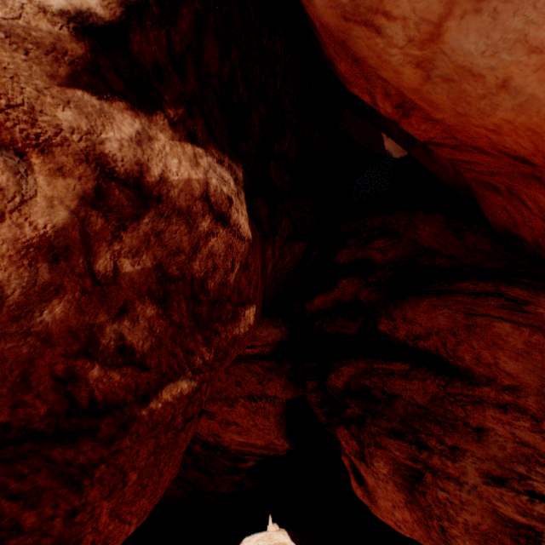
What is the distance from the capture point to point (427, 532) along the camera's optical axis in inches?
224

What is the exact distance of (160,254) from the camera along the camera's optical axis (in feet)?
12.9

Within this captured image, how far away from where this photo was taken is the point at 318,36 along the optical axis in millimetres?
5238

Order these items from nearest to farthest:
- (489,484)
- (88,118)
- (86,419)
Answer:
1. (88,118)
2. (86,419)
3. (489,484)

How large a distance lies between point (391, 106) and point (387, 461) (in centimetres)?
729

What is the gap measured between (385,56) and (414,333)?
560 cm

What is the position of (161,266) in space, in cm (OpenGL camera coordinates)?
(-161, 9, -395)

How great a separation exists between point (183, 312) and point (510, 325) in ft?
21.9

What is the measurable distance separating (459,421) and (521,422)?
1053mm

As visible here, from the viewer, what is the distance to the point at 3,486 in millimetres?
2889

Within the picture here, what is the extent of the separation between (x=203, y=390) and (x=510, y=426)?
6.18m

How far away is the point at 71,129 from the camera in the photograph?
295cm

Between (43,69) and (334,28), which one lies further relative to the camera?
(334,28)

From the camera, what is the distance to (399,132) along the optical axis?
25.5 ft

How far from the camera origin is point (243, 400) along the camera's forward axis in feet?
37.0

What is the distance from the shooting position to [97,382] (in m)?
3.35

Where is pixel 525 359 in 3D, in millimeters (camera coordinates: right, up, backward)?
(5182, -1785, -5574)

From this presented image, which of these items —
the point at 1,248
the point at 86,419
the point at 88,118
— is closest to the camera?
the point at 1,248

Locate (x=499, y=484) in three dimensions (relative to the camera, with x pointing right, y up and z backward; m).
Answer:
(4.36, -4.08, -5.23)

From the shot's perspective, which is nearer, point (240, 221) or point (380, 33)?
point (380, 33)

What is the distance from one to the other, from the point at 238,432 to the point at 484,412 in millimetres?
8864

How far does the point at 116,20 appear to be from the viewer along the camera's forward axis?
3.38 m

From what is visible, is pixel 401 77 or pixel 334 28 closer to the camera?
pixel 401 77
